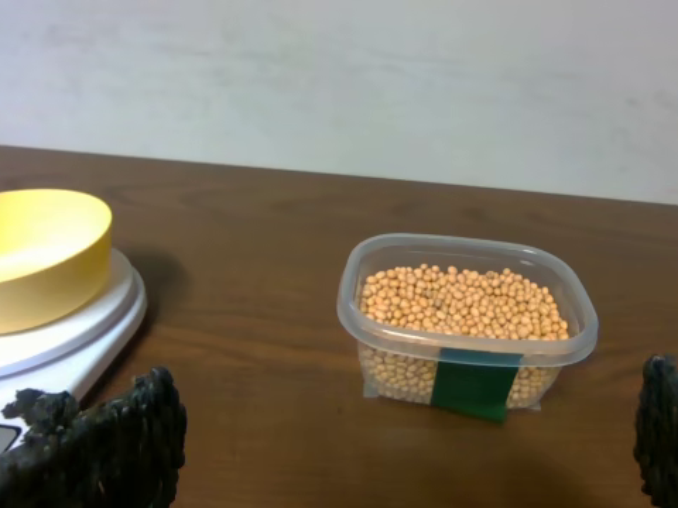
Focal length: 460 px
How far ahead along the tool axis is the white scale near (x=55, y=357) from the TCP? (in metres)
about 0.148 m
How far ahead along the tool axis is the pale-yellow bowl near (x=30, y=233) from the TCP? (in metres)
about 0.226 m
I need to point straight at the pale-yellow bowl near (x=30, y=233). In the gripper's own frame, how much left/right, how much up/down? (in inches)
left by 10.5 in, down by 2.0 in
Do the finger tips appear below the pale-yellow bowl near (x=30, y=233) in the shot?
yes
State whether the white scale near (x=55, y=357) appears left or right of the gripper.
left
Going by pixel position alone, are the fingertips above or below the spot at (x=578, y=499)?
above
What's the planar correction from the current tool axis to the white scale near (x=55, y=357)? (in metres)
left by 0.208 m, down by 0.100 m
